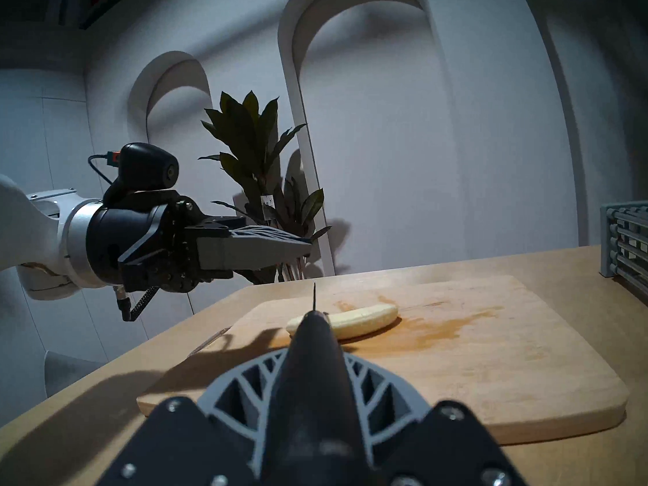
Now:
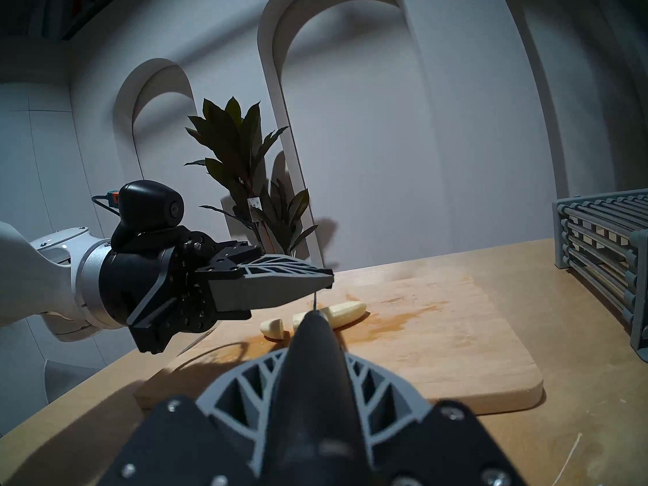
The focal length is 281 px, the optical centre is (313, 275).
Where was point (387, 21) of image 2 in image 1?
[409, 23]
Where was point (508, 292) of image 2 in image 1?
[559, 299]
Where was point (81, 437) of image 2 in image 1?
[72, 445]
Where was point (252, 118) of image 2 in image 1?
[270, 114]
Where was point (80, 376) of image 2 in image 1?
[81, 369]
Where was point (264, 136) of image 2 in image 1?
[280, 134]
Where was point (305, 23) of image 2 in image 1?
[326, 21]
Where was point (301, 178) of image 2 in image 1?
[316, 177]
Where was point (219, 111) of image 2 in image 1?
[236, 104]
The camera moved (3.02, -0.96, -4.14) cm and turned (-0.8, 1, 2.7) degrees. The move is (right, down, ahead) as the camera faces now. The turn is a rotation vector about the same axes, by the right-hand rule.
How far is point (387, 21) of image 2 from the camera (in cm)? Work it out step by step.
In image 1: (409, 23)
Lens distortion: too large to triangulate
Depth: about 130.3 cm
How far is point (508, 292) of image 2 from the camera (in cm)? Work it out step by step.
In image 1: (559, 299)
Lens distortion: too large to triangulate
Depth: about 31.6 cm
